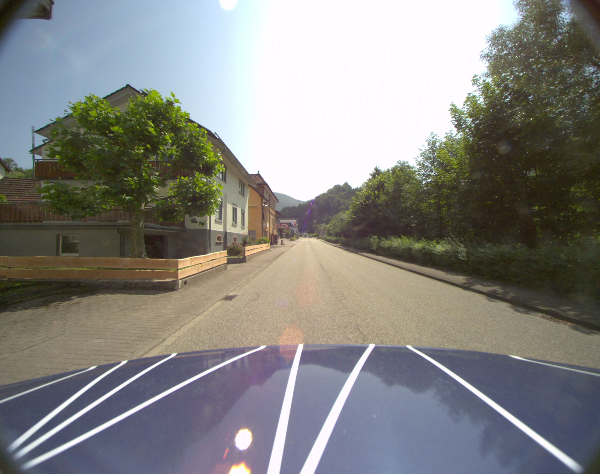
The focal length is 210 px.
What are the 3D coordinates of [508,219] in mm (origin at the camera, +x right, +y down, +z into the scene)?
(9068, -867, 9232)

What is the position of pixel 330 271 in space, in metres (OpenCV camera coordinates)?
(1.42, 1.54, 10.23)

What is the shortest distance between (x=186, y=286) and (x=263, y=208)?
23.2 meters

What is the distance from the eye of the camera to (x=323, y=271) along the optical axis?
10107mm

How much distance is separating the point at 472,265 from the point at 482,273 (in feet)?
1.43

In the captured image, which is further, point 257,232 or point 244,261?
point 257,232

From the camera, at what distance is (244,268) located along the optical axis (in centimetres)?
1129

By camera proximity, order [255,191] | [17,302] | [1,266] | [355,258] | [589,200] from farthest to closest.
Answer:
1. [255,191]
2. [355,258]
3. [589,200]
4. [1,266]
5. [17,302]

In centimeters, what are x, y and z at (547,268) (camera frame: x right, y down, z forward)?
(636, 75, 544)

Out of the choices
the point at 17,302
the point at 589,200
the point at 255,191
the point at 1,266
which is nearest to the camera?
the point at 17,302

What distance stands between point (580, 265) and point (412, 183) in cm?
1695

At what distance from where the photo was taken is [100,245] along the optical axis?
903cm

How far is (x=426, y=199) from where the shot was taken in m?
16.3

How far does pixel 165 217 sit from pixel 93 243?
10.7 feet

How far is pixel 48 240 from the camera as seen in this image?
907 cm

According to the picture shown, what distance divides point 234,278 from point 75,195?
5413 mm

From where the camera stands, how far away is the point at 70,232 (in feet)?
29.8

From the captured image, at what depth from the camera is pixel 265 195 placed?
30.4 meters

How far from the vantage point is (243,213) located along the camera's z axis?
20793 mm

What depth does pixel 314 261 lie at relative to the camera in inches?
565

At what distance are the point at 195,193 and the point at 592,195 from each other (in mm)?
16457

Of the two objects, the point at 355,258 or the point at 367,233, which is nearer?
the point at 355,258

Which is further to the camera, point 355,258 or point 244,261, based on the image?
point 355,258
